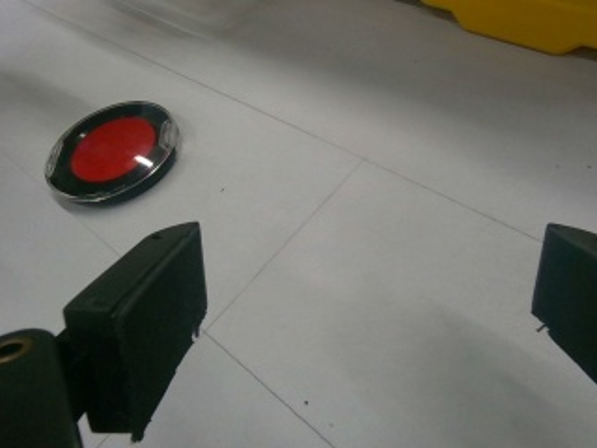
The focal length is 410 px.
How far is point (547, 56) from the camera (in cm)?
19.5
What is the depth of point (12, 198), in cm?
19.1
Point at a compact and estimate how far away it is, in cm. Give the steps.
Location: (112, 154)
Opposite edges: (51, 186), (175, 124)
Size in pixels = sqrt((175 - 51)^2 + (186 - 124)^2) = 139 px
Real size: about 6.1 cm
Distance from the camera = focal length * real size / size in pixels = 410 * 6.1 / 139 = 18.0 cm
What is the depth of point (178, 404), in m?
0.128
